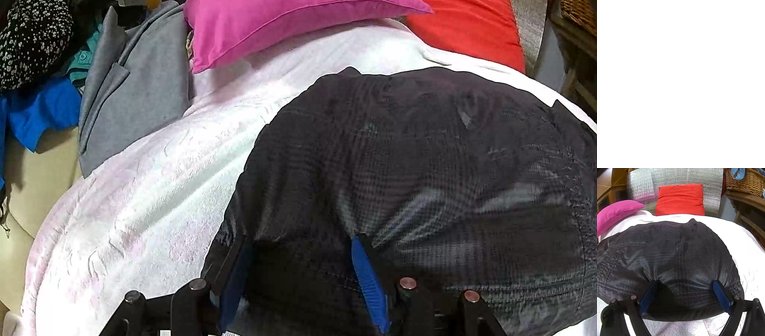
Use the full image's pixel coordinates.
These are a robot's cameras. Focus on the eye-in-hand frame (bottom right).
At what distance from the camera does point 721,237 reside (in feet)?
0.912

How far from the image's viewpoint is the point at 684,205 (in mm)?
543

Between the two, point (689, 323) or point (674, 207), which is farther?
point (674, 207)

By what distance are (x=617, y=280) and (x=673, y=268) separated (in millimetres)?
106

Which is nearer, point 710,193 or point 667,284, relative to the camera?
point 667,284

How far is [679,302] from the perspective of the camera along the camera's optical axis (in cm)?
9.2

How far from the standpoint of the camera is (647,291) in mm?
78

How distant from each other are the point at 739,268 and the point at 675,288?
0.183 meters

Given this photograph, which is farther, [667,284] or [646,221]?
[646,221]

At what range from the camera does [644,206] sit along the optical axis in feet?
1.293

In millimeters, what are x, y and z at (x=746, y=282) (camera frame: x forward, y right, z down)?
(141, 167, 73)

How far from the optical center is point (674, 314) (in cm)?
8.1

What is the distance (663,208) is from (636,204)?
0.774ft

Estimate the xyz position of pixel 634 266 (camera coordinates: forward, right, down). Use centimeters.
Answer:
(12.7, -8.6, 2.5)

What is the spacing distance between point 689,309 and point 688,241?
13.2 centimetres

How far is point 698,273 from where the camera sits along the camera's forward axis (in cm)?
11.6

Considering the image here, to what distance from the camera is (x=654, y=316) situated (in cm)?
7.8
